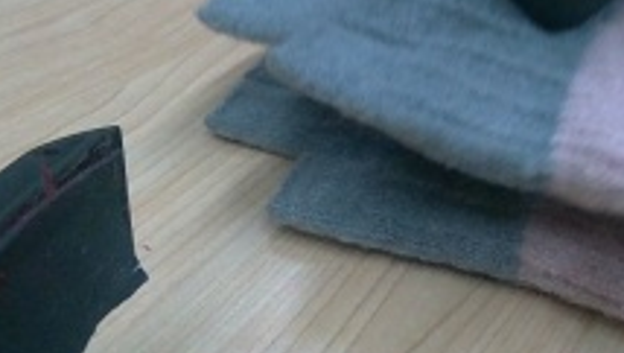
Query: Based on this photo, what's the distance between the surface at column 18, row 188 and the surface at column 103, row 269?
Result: Roughly 18 millimetres.
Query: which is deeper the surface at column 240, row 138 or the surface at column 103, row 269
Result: Probably the surface at column 240, row 138.
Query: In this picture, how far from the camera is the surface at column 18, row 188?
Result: It's roughly 78 millimetres from the lens.
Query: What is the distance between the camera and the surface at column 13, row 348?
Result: The camera is 73 millimetres from the surface at column 13, row 348.
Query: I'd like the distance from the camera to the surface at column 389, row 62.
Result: Around 148 millimetres.
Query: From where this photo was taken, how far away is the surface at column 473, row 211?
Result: It's 163 millimetres away.
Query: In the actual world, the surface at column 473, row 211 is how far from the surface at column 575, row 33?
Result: It comes to 51 millimetres.
